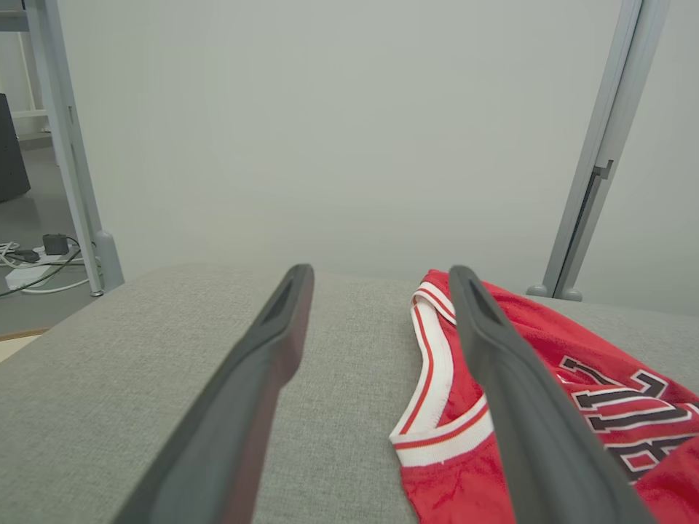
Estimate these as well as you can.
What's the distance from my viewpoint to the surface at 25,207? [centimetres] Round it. That's 159 centimetres.
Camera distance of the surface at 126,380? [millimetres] The surface at 126,380 sits about 288 millimetres away.
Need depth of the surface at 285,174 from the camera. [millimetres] 703 millimetres.
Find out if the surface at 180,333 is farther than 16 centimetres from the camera Yes.
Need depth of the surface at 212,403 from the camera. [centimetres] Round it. Roughly 7 centimetres from the viewpoint.
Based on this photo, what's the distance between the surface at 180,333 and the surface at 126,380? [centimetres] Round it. approx 6 centimetres
